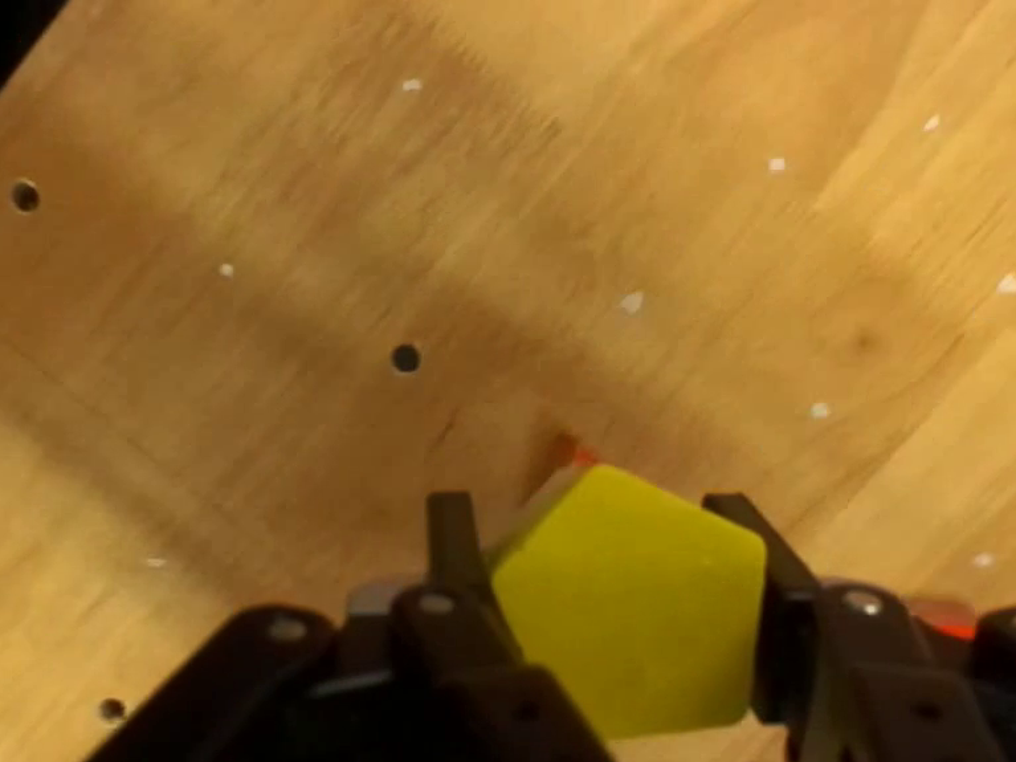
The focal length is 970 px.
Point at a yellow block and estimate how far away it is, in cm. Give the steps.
Location: (627, 571)
Edge pixels: (498, 549), (752, 670)
Span in pixels = √((752 − 498)² + (670 − 549)²) = 281 px
True span ≈ 4.1 cm
Depth = focal length × true span / span in pixels = 970 × 4.1 / 281 = 14.2 cm
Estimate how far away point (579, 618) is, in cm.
14.3
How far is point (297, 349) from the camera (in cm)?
31.7
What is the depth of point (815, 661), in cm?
12.2
